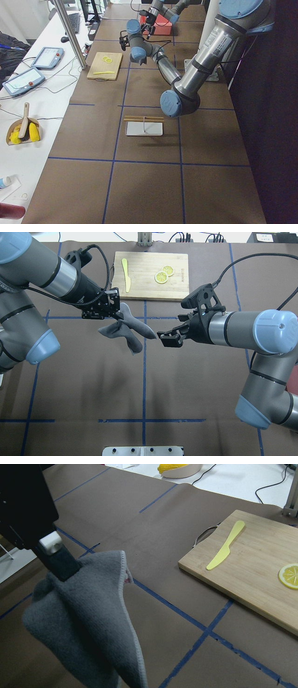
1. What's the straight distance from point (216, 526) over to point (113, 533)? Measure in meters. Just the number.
0.297
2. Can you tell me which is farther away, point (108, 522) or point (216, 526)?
point (108, 522)
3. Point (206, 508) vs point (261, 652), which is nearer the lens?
point (261, 652)
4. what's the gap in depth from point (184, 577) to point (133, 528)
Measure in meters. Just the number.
0.163
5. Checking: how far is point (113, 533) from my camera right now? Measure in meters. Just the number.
0.650
